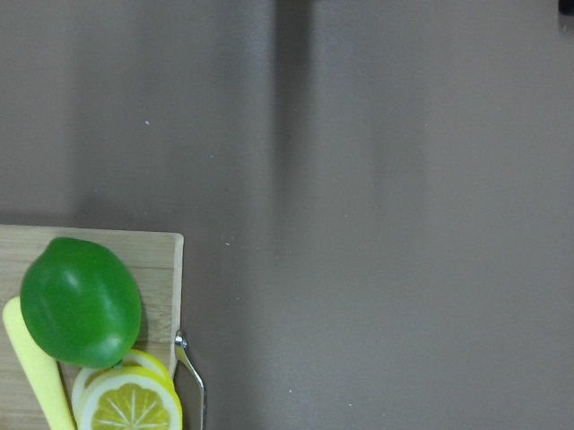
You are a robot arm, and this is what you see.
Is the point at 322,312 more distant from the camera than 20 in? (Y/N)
N
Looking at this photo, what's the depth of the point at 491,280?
The z-distance from the camera to the point at 491,280 is 11 in.
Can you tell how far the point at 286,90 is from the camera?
Relative to the camera, the point at 286,90 sits at a depth of 10 in.
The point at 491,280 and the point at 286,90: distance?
The distance of the point at 491,280 from the point at 286,90 is about 7 in.
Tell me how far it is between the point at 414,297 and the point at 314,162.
A string stretched from the point at 414,297 to the point at 314,162 would measure 4 in.
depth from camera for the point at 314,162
Relative to the camera, the point at 314,162 sits at a depth of 10 in.
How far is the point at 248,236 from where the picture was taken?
From where the picture was taken, the point at 248,236 is about 10 in away.
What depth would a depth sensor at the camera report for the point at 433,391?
The point at 433,391 is at a depth of 11 in.
